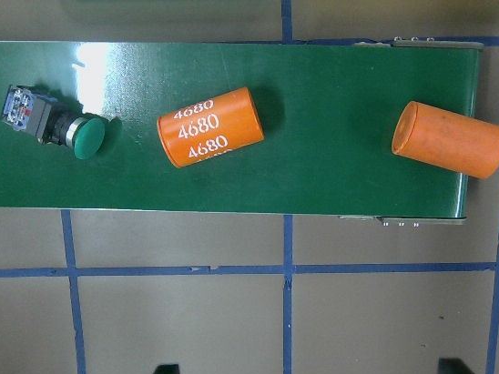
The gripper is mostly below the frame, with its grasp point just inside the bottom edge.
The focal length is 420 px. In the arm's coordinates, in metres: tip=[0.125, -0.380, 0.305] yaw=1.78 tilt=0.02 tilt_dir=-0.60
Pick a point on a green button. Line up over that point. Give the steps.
Green button: pixel (87, 140)
Spot straight below the gripper: (290, 235)
Error right in the picture ≈ -0.177 m
Error up in the picture ≈ 0.102 m
Picture right, in the arm's axes = (cos(yaw), sin(yaw)) = (cos(1.78), sin(1.78)) = (-0.208, 0.978)
Picture up, in the arm's axes = (-sin(yaw), cos(yaw)) = (-0.978, -0.208)
Move = error right · picture right + error up · picture up = -0.177 · (-0.208, 0.978) + 0.102 · (-0.978, -0.208) = (-0.063, -0.194) m
Goal = tip + move = (0.125, -0.380) + (-0.063, -0.194) = (0.062, -0.574) m
Length of the move = √((-0.063)² + (-0.194)²) = 0.204 m
Lined up before moving (within 0.02 m)? 0.204 ≥ 0.02, so no
